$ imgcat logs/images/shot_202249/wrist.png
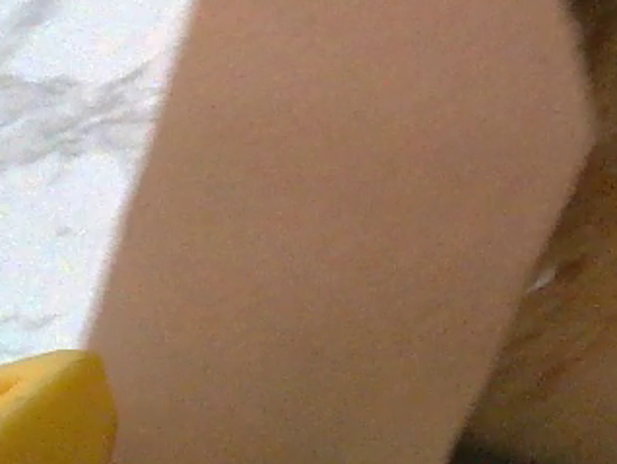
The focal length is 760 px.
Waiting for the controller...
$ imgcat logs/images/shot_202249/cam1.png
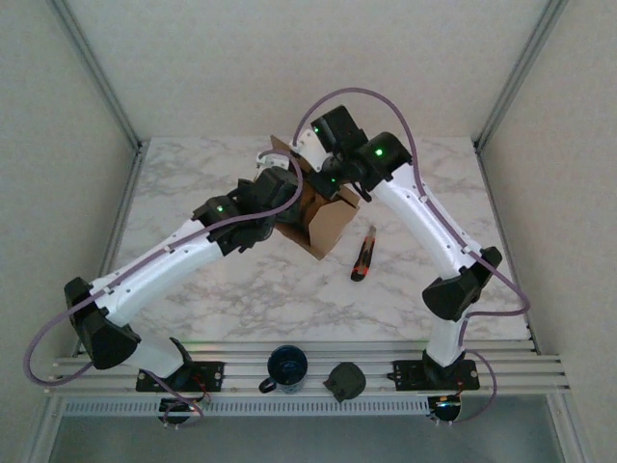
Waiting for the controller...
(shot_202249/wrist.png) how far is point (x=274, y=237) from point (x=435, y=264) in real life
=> 2.6 centimeters
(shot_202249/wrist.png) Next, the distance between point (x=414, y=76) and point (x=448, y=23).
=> 0.9 centimeters
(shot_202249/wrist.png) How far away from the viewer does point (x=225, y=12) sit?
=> 11.4 centimeters
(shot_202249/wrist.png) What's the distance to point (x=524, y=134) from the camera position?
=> 10.0 centimeters
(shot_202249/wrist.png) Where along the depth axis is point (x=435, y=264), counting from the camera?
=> 11.0 centimeters
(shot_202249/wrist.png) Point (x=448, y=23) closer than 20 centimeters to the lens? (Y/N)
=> Y
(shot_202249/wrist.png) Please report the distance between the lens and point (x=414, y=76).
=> 10.5 centimeters
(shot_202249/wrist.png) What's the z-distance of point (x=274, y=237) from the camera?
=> 12.1 centimeters
